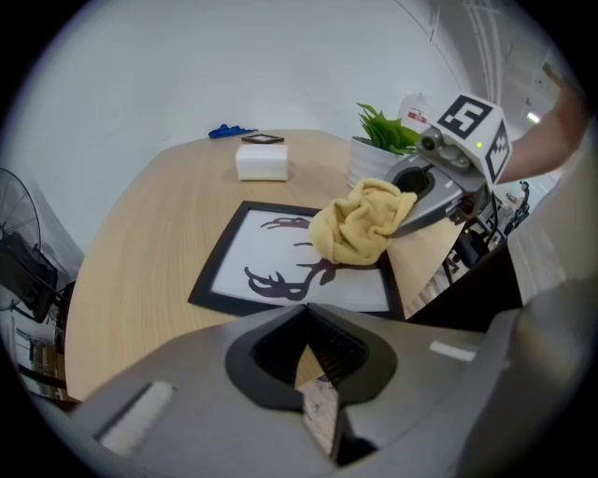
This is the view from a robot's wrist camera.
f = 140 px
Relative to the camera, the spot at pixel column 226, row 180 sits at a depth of 265 mm.
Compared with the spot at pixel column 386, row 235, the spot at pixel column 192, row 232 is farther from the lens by 27 mm.
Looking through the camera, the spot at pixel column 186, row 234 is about 163 mm away.
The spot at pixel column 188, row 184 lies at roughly 251 mm from the camera.
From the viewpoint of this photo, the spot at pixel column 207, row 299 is 108 mm away.
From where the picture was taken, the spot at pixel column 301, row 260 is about 149 mm away.
